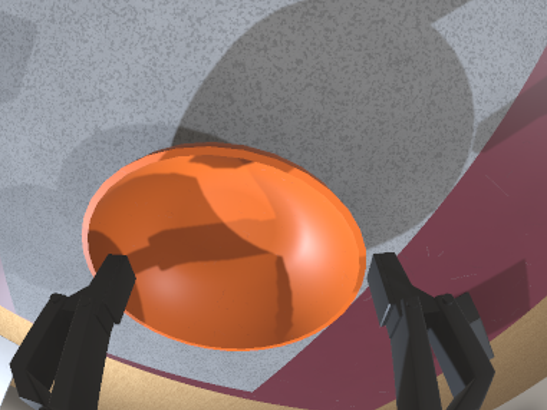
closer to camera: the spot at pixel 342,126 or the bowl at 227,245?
The spot at pixel 342,126
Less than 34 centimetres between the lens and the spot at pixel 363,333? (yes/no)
Yes
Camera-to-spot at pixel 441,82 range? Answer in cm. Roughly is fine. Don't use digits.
Twelve centimetres
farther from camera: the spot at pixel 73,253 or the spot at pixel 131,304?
The spot at pixel 73,253
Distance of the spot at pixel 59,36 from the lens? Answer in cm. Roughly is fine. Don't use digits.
Eleven centimetres
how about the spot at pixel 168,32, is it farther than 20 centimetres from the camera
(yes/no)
No
